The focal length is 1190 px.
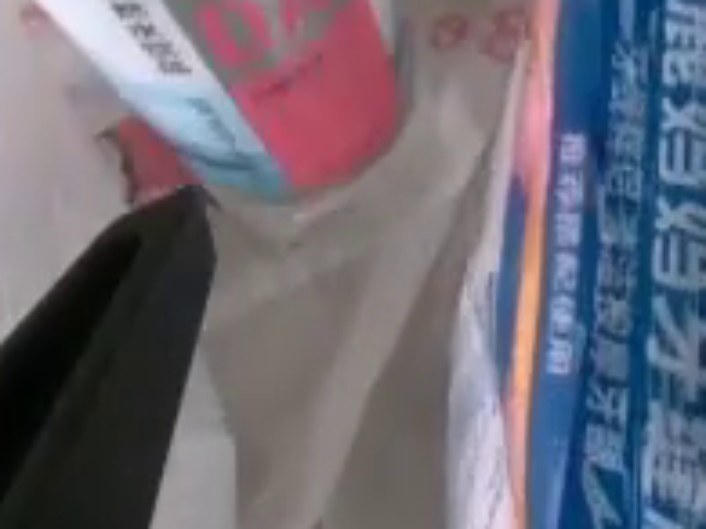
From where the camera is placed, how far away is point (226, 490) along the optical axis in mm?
279

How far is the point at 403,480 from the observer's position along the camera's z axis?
0.281 metres

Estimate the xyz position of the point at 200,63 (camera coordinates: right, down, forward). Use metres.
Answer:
(-0.025, -0.034, 0.201)

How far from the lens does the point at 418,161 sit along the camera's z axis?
11.72 inches

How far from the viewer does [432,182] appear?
297mm

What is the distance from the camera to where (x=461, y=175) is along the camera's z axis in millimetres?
295

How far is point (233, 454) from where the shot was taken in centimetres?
28.5

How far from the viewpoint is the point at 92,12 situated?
188 millimetres

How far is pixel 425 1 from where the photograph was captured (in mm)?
303

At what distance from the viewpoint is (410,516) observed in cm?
27.8
